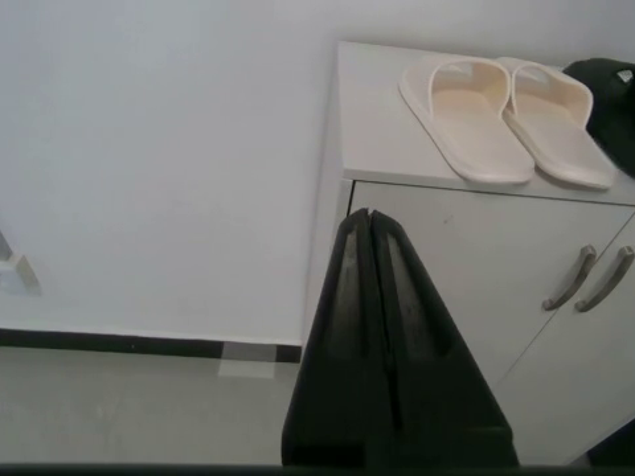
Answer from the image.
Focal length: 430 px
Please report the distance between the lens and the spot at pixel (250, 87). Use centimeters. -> 64.5 cm
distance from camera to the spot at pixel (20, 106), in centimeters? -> 66.9 cm
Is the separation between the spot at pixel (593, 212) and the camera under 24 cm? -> no
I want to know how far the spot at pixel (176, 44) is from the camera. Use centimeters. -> 60.6 cm
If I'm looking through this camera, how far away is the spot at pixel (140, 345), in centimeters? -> 108.0 cm
